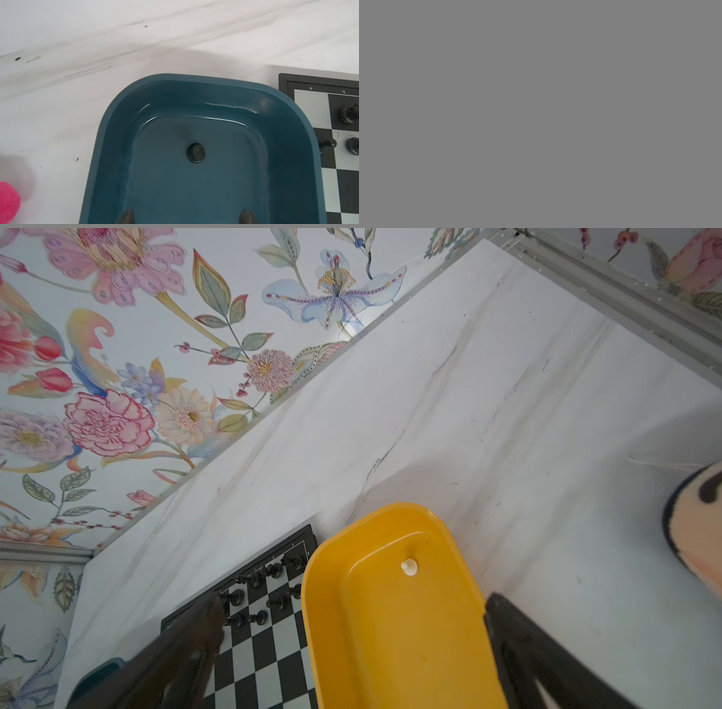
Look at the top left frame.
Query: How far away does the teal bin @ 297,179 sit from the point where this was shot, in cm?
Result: Close to 17.6 centimetres.
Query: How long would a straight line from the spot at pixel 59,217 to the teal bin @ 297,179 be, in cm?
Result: Best guess: 20.9 centimetres.
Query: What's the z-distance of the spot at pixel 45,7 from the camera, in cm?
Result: That's 25.6 centimetres.
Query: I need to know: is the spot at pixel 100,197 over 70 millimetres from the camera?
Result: yes
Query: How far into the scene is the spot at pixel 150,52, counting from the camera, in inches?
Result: Close to 9.7 inches.
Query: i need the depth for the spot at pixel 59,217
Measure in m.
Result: 0.209 metres or so.
